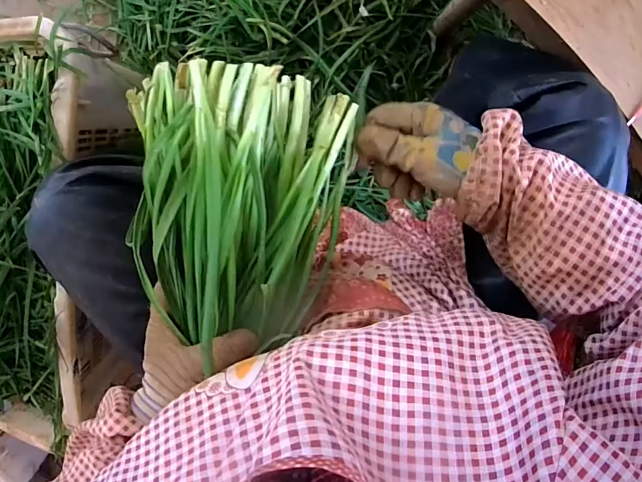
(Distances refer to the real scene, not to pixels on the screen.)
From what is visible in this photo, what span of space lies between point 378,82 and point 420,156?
42.3cm

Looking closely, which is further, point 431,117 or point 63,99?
point 63,99

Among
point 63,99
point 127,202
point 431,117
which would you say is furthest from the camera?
point 63,99

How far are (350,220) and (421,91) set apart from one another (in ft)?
0.99

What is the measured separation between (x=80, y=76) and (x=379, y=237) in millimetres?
396

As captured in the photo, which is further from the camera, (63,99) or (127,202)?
(63,99)

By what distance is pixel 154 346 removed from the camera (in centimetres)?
31.5

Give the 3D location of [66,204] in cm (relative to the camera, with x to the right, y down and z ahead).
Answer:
(-22.9, -2.9, 32.4)

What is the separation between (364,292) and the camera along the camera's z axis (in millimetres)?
330

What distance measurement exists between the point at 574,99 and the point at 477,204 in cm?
16.5

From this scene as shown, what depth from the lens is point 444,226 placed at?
41.6 centimetres

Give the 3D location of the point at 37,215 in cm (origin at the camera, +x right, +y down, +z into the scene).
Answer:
(-26.3, -1.8, 32.1)

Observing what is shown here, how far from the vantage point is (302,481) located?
183 millimetres

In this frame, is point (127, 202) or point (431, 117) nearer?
point (431, 117)

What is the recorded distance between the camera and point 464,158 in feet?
0.92

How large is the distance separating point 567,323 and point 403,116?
9.16 inches

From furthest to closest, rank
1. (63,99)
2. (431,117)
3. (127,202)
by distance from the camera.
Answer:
(63,99), (127,202), (431,117)

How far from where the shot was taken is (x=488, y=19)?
2.209 ft

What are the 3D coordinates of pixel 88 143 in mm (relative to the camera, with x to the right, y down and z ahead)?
(-320, -132, 498)

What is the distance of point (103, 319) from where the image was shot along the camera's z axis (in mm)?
356

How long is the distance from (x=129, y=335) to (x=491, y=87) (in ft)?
1.58

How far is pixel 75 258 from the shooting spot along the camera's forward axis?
335 millimetres

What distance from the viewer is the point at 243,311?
0.31 metres
